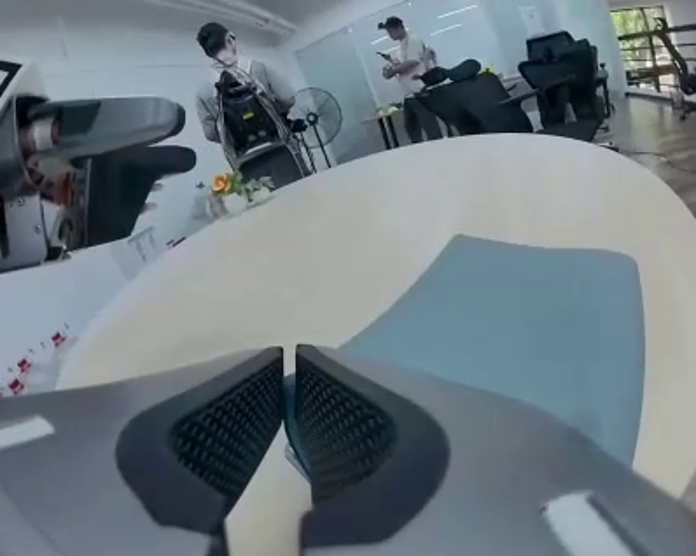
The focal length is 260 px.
Estimate the distance between the camera and the spot at (382, 299).
A) 0.13 meters
B) 0.24 meters
C) 0.04 meters
D) 0.07 meters
B
Of the spot at (348, 81) and the spot at (193, 69), which sits deeper in the scene?
A) the spot at (193, 69)
B) the spot at (348, 81)
B
Determine whether the spot at (387, 180) is positioned farther from the camera than the spot at (156, 72).
A) No
B) Yes
A
How do the spot at (205, 186) and the spot at (130, 105) compare, which is closer to the camera?
A) the spot at (205, 186)
B) the spot at (130, 105)
B
Give the 3D distance separating the spot at (382, 299) and the spot at (156, 72).
A) 1.15 meters
B) 3.00 meters
C) 4.85 meters
D) 1.85 meters
B
Estimate the true distance between the spot at (387, 180) and the spot at (130, 105).
A) 0.50 meters
B) 0.91 meters
A
So how far is the spot at (193, 69) from the spot at (205, 186)?
A) 3.00 meters
B) 1.44 meters
C) 6.25 meters
D) 13.02 meters
B
